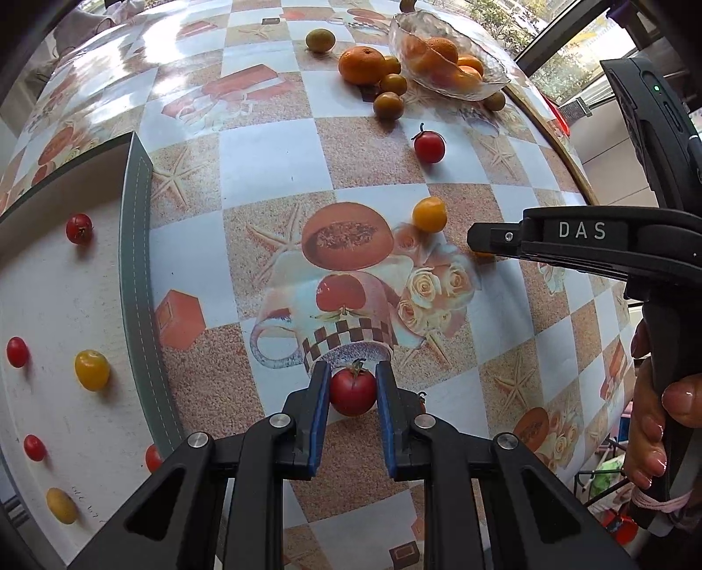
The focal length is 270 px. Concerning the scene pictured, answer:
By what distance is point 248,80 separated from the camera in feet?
0.486

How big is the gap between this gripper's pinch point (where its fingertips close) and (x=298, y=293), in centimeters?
4.8

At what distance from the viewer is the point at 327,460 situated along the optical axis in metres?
0.129

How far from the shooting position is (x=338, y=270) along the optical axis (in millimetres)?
145

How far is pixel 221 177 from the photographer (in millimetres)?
135

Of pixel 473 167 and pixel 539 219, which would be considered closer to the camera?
pixel 539 219

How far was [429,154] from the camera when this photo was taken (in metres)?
0.161

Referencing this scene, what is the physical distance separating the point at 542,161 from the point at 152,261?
370mm

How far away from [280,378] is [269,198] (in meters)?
0.099

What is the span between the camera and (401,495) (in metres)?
0.135

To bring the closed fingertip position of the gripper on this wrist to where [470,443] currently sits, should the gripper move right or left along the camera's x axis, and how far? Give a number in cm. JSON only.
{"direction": "right", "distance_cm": 3.5}

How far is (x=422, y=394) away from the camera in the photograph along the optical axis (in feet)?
0.483

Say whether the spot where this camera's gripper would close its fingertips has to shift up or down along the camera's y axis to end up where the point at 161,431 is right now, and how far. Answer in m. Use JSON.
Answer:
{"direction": "down", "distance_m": 0.022}

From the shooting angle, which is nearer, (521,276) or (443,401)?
(443,401)

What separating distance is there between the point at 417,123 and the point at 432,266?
4.79 inches

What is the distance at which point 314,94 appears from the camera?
16.0 cm

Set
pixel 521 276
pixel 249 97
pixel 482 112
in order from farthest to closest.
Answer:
pixel 482 112, pixel 521 276, pixel 249 97

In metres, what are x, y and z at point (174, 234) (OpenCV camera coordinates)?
(-0.100, -0.037, 0.124)

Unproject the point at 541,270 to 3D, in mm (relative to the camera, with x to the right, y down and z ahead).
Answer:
(159, -25, 189)

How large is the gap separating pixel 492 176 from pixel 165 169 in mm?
245

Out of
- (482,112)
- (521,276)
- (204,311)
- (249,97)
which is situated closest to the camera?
(204,311)

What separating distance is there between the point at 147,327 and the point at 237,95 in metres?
0.170

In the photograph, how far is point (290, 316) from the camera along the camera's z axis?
0.135 meters

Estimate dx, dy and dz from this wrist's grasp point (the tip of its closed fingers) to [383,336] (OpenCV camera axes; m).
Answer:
(0.017, -0.014, 0.016)

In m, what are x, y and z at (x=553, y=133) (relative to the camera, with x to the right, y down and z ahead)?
(0.264, -0.220, 0.232)

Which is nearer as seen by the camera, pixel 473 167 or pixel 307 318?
pixel 307 318

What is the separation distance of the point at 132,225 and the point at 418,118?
0.214 meters
